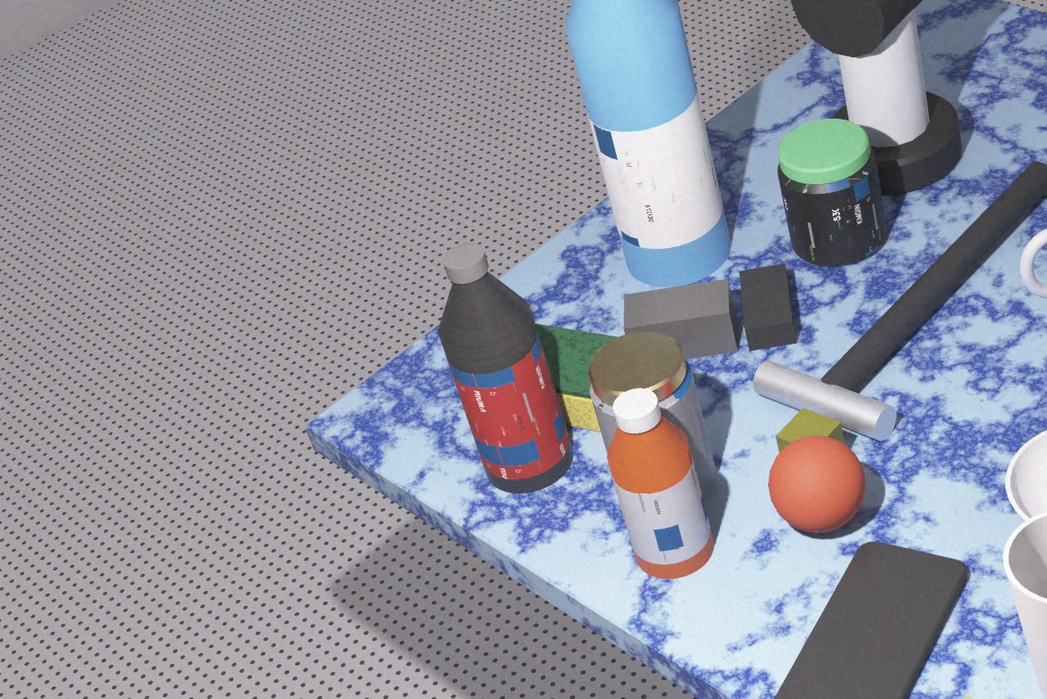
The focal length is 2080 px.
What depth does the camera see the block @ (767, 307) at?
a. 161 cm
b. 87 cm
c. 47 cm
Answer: a
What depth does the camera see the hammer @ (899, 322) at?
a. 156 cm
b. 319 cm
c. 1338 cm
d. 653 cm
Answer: a
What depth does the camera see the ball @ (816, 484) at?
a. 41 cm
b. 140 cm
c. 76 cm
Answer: b
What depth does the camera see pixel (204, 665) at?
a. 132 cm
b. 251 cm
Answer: b
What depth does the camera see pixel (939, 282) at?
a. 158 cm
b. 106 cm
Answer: a
